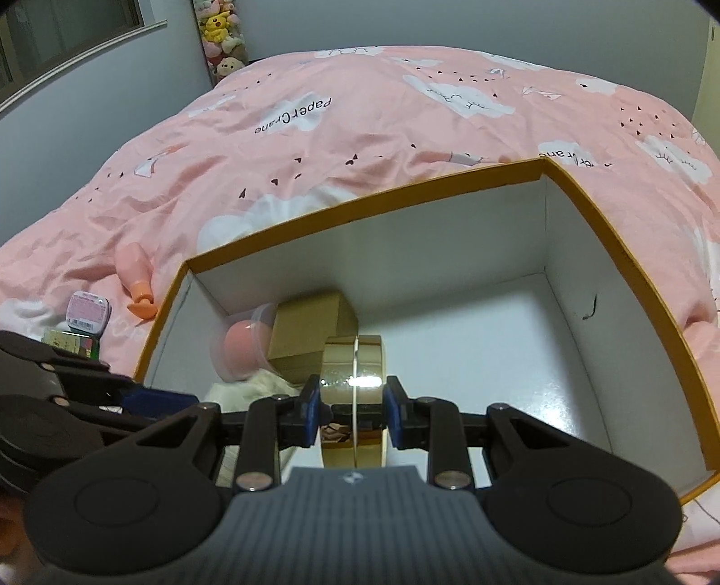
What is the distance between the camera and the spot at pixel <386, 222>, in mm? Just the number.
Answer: 237
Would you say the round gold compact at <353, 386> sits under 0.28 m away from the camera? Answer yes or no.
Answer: Yes.
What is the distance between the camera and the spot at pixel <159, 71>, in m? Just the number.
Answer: 1.350
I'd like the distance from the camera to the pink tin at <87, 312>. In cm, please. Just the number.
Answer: 30.6
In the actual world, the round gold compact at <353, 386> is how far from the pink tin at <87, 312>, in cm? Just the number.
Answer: 36.9
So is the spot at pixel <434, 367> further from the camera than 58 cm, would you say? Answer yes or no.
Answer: No.
